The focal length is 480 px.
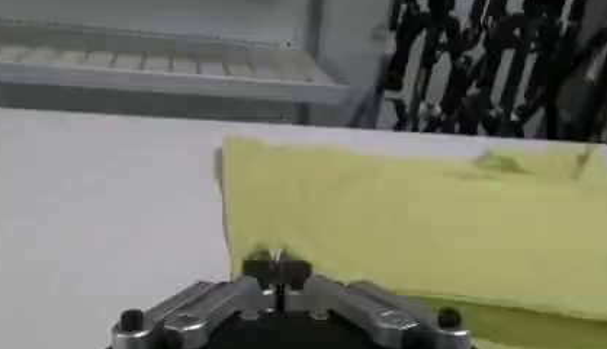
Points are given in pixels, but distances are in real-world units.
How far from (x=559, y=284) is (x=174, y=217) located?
0.833 feet

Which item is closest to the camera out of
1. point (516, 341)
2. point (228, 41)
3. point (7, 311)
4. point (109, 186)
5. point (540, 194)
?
point (7, 311)

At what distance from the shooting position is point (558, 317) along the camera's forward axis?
29.8 centimetres

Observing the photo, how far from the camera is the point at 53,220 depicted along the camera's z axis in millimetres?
295

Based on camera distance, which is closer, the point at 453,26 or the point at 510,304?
the point at 510,304

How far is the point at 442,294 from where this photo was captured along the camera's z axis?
296 millimetres

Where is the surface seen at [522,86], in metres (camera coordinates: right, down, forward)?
(0.606, -0.248, 1.407)

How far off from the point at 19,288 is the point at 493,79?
3.891 feet

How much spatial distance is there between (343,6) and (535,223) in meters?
0.783

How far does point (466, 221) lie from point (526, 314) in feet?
0.336

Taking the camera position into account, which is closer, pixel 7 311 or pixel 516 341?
pixel 7 311

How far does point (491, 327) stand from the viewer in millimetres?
278

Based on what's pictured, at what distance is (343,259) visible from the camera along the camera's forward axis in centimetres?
31.3

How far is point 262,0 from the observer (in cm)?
122.9

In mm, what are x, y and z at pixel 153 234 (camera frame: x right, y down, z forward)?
(-97, 39, 303)

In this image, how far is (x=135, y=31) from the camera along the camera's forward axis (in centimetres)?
116.9

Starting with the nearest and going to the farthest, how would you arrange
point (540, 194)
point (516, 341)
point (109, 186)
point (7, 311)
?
1. point (7, 311)
2. point (516, 341)
3. point (109, 186)
4. point (540, 194)

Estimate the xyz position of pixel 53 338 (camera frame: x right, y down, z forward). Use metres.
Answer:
(-0.117, 0.076, 0.214)

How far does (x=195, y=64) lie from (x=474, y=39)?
0.591m

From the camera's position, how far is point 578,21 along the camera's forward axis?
1437 millimetres

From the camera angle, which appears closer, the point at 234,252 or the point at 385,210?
the point at 234,252

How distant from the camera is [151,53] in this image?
102.7 centimetres

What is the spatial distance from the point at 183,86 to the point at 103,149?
20.45 inches
